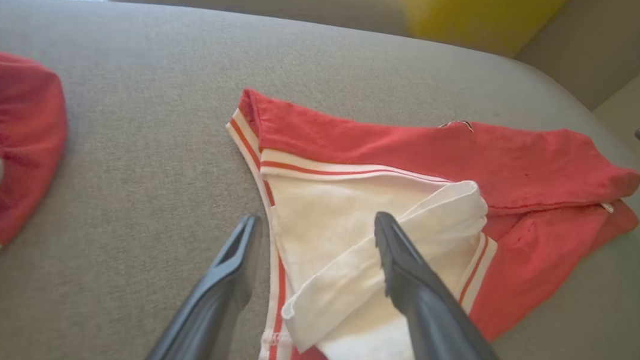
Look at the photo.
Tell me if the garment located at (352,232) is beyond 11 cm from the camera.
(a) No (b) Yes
b
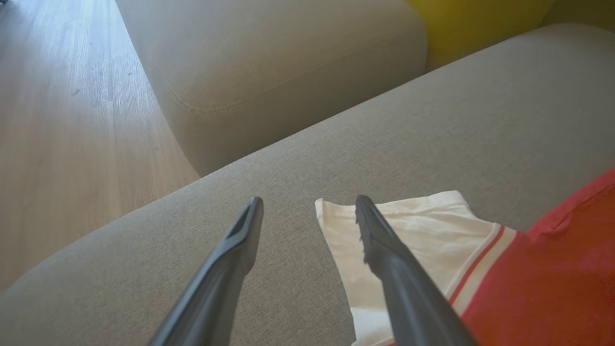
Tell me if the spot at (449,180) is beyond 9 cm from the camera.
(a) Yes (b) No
a
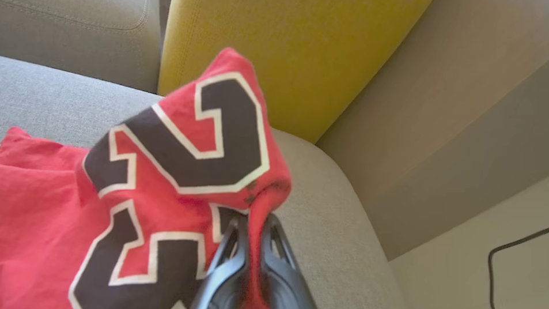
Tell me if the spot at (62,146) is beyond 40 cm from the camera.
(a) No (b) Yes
a
